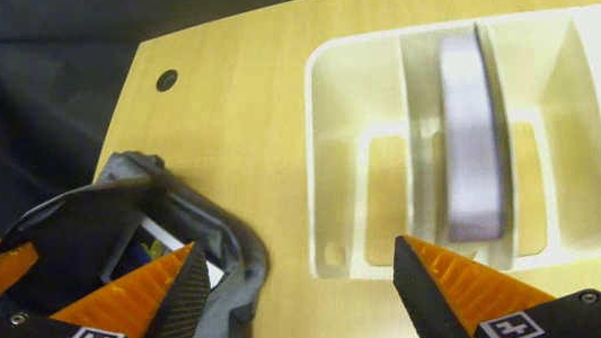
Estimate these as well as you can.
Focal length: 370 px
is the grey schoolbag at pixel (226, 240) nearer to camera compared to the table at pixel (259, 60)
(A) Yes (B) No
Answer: A
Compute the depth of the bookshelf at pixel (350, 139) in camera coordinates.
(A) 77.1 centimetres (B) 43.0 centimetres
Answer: B
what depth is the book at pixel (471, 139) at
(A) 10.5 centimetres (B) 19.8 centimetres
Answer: B
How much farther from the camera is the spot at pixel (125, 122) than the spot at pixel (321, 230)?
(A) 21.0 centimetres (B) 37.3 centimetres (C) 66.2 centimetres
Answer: B
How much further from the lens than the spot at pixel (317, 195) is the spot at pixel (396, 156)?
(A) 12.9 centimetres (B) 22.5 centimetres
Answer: A
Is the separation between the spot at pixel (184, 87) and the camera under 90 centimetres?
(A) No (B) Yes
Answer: B
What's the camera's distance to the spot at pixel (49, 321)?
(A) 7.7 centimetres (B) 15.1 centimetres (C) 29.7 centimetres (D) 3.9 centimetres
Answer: A
